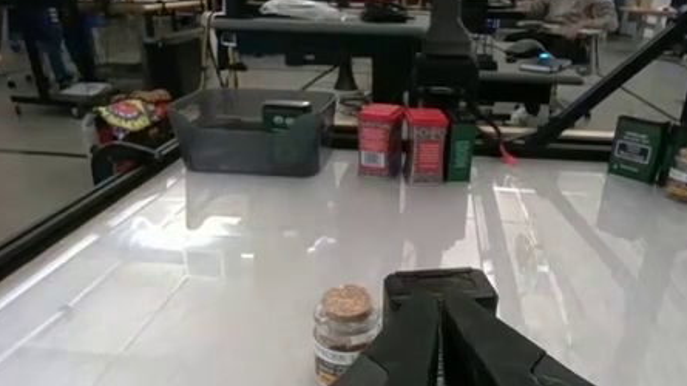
<question>Seen from the camera, which is farther off, the spot at pixel x=450, y=275 or the spot at pixel x=406, y=326? Answer in a sentence.</question>
<answer>My answer is the spot at pixel x=450, y=275.</answer>
<question>Give the range difference of the spot at pixel x=57, y=59 relative to the spot at pixel x=264, y=241. Answer in a sentence.</question>
<answer>The spot at pixel x=57, y=59 is 355.5 centimeters farther back.</answer>
<question>how far the spot at pixel x=428, y=152 from the spot at pixel x=57, y=59
Tell me briefly.</question>
<answer>Close to 421.4 centimeters.</answer>
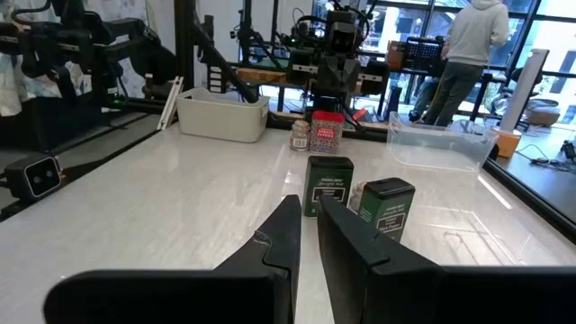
<question>Seen from the camera, which is farther off, the spot at pixel x=542, y=116 or the spot at pixel x=305, y=259? Answer in a sentence.</question>
<answer>My answer is the spot at pixel x=542, y=116.</answer>
<question>Give the range difference of the spot at pixel x=454, y=144 relative to the spot at pixel x=19, y=290. Answer in a sentence.</question>
<answer>The spot at pixel x=454, y=144 is 34.2 centimeters farther back.</answer>
<question>how far the spot at pixel x=352, y=171 from the spot at pixel x=19, y=290
Tell me briefly.</question>
<answer>Close to 36.8 centimeters.</answer>
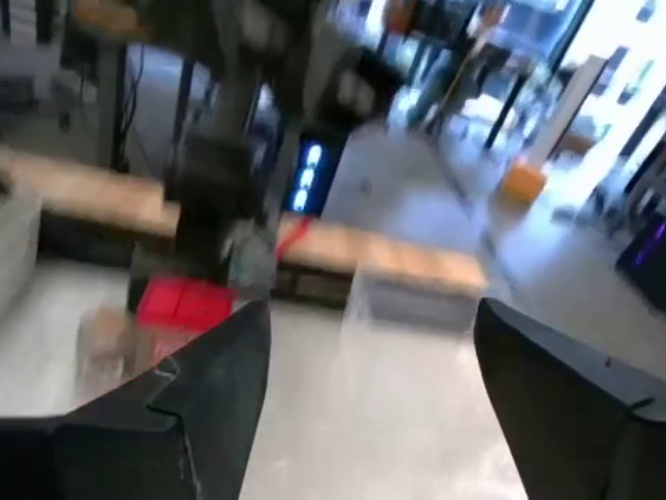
<question>Seen from the camera, which is farther off, the spot at pixel x=408, y=143 or the spot at pixel x=293, y=263? Answer in a sentence.</question>
<answer>My answer is the spot at pixel x=408, y=143.</answer>
<question>Give the range difference of the spot at pixel x=489, y=240 relative to the spot at pixel x=100, y=220. Answer in a sentence.</question>
<answer>The spot at pixel x=489, y=240 is 227.3 centimeters farther back.</answer>
<question>how far the spot at pixel x=408, y=143 from the spot at pixel x=489, y=240
Tell me briefly.</question>
<answer>Close to 143.6 centimeters.</answer>
